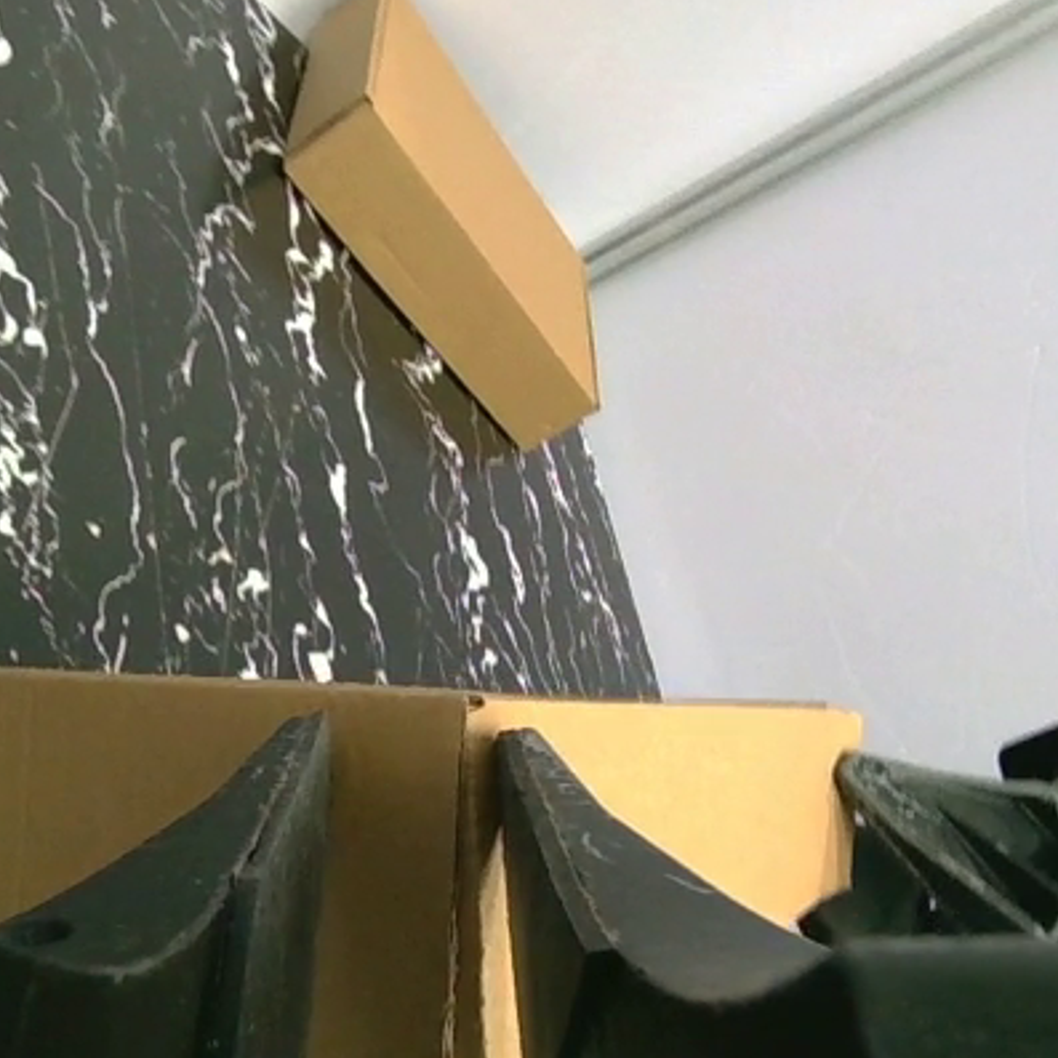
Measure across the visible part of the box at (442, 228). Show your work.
Physical size ~ 30.1 cm
Edges: (312, 32), (572, 422)
Apparent size = sqrt((572 - 312)**2 + (422 - 32)**2) = 469 px
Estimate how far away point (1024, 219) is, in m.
0.778
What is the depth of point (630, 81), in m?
0.799
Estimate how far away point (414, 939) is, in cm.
13.6
